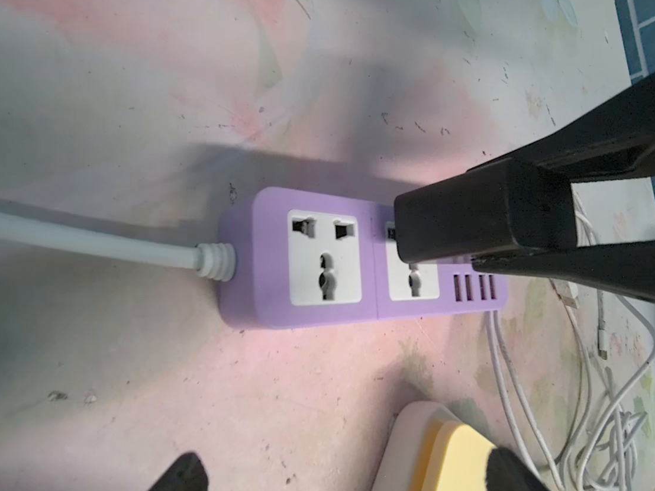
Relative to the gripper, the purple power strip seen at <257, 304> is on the left.
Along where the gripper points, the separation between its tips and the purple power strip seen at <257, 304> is 5 centimeters.
